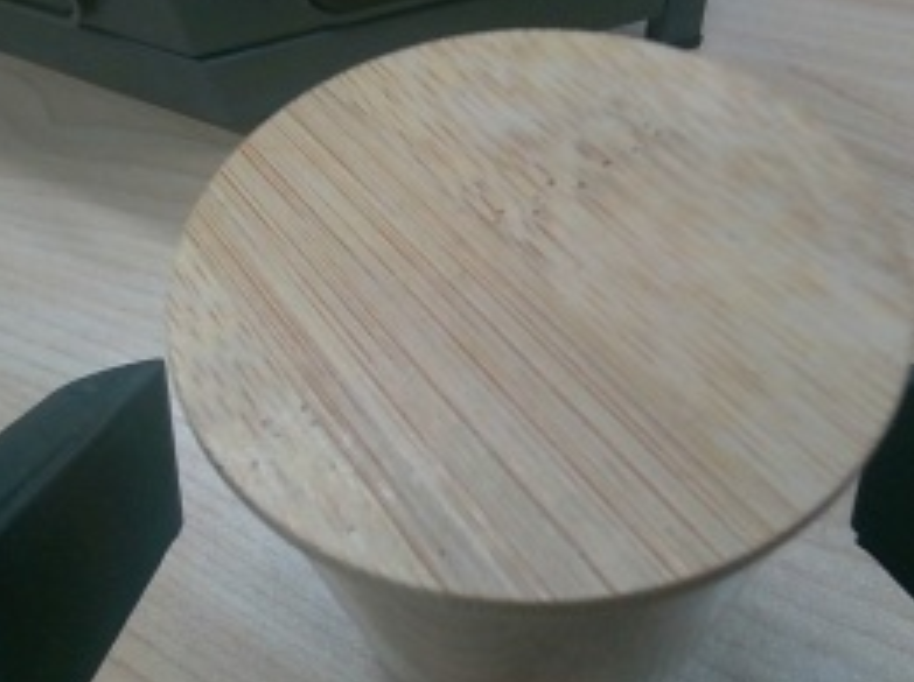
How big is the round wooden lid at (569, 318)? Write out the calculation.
True span ≈ 6.4 cm
Endpoints: (169, 318), (908, 318)
Span in pixels = 908 - 169 = 739 px
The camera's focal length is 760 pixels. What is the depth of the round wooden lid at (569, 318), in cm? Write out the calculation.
Depth = focal length × true span / span in pixels = 760 × 6.4 / 739 = 6.6 cm
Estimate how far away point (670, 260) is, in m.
0.07
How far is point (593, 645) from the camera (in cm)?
7.1
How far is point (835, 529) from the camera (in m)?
0.14
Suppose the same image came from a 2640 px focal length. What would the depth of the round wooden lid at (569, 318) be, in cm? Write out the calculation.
Depth = focal length × true span / span in pixels = 2640 × 6.4 / 739 = 22.9 cm
